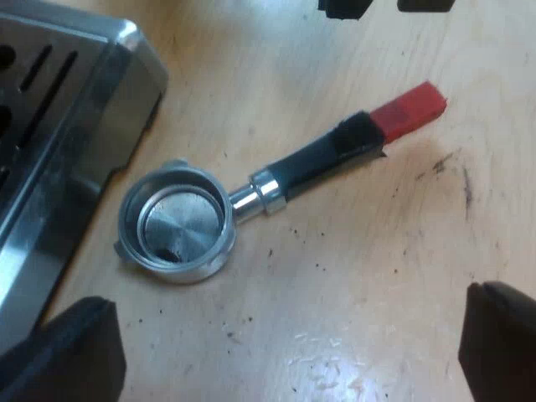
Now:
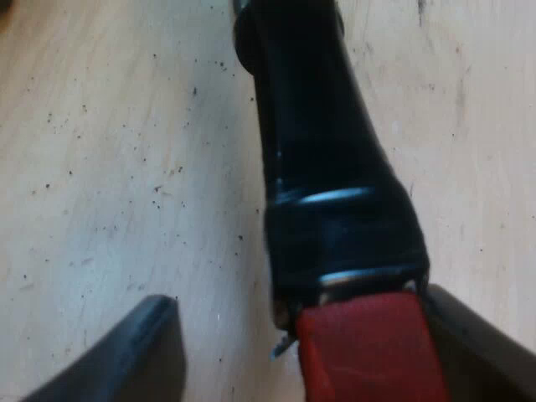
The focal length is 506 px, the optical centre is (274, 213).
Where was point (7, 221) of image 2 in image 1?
hidden
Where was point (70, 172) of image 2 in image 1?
[163, 311]
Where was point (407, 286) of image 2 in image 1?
moved
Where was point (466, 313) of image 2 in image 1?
on the gripper
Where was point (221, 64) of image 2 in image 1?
[296, 231]
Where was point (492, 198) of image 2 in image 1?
hidden
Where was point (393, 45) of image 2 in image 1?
[441, 233]
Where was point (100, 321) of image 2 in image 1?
out of view
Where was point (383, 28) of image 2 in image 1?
[434, 216]
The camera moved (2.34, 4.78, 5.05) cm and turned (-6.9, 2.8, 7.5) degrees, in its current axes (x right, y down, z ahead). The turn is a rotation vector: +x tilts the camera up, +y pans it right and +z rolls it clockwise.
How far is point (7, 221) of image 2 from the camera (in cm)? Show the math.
In image 1: hidden, so can't triangulate
Depth ~ 22.9 cm
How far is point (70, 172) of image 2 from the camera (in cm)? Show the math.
In image 1: (163, 311)
Lens distortion: small
Without the rotation = (163, 311) rotated by (6.9, -2.8, -7.5) degrees = (149, 265)
Disparity in y = 265 - 172 = 93 px
Pixels from centre = 265 - 213 = 52 px
Depth = (focal length * move down - pixels from centre * move ahead) / disparity = (506 * 4.78 - 52 * 5.05) / 93 = (2418.68 - 262.6) / 93 = 2156.08 / 93 = 23.2 cm
